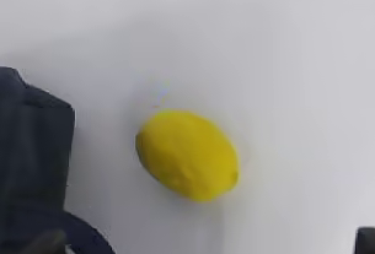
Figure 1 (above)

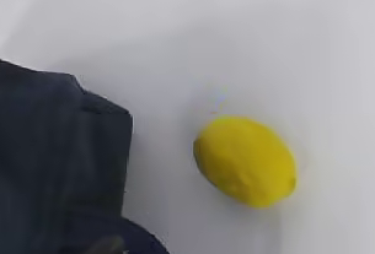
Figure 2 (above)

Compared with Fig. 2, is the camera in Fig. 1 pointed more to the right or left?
Right.

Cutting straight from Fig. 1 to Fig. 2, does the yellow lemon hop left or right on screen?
Right.

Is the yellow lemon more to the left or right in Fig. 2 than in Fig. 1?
Right.

